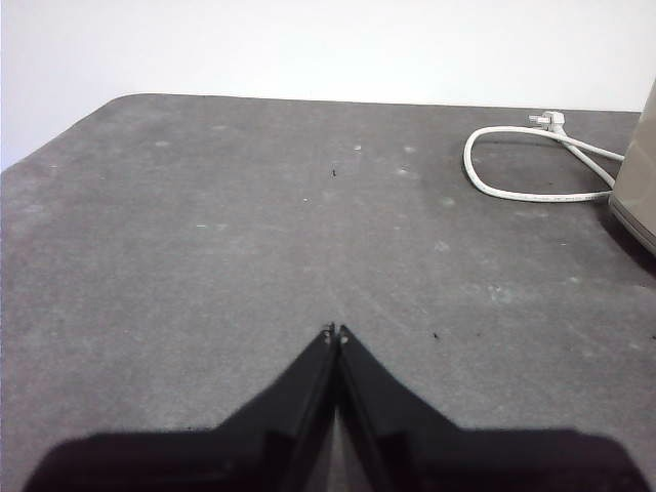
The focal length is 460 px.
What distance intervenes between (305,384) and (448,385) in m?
0.198

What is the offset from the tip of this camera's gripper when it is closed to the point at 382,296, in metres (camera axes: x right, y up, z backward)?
(0.034, -0.010, -0.204)

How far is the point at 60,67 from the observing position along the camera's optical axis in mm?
712

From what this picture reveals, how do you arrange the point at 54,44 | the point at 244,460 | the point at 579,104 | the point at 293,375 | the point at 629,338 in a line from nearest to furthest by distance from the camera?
the point at 244,460 < the point at 293,375 < the point at 629,338 < the point at 54,44 < the point at 579,104

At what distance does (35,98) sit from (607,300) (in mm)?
823

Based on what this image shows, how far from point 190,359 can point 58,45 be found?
0.641 m

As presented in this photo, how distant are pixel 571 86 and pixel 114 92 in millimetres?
724

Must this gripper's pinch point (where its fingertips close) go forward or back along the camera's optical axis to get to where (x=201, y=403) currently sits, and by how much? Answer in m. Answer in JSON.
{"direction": "forward", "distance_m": 0.123}

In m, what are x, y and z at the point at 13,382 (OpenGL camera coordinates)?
(-0.181, -0.077, -0.263)

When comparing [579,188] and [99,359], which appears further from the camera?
[579,188]

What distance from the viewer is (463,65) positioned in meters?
0.726

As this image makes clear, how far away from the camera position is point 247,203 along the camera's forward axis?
0.448 metres

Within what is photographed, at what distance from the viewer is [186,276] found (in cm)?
34.9

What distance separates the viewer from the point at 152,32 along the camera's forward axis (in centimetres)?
69.0

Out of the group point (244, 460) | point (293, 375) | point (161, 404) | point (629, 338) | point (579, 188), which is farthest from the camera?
point (579, 188)

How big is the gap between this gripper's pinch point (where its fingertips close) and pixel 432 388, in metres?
0.157

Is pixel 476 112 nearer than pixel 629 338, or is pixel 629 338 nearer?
pixel 629 338

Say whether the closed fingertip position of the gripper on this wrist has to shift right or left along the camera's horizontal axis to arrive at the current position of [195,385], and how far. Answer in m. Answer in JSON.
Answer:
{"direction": "left", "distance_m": 0.080}

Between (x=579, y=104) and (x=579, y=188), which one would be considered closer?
(x=579, y=188)

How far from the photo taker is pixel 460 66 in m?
0.727

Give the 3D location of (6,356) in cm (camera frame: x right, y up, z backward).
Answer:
(-19.7, -6.6, -27.9)

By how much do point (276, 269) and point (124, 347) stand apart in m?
0.120

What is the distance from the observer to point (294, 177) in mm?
501

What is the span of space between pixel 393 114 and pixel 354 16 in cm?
15.1

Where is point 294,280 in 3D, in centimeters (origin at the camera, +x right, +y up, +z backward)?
(-3.1, -2.6, -35.0)

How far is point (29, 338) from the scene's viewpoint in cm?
29.1

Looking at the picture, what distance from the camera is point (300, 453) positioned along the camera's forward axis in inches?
3.12
